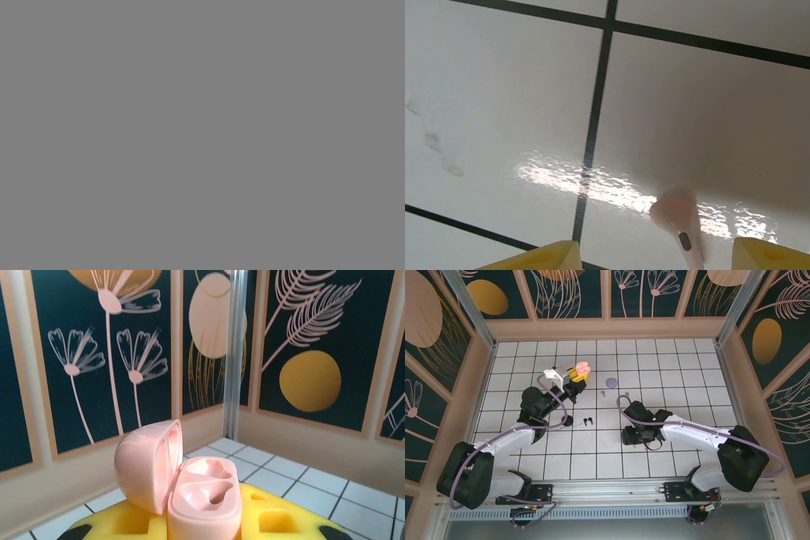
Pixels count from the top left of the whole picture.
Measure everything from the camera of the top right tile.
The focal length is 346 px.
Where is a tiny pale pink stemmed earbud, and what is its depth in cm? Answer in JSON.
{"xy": [678, 227], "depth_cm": 13.4}
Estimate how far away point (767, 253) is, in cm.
7.9
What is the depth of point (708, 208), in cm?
13.0
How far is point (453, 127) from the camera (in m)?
0.148
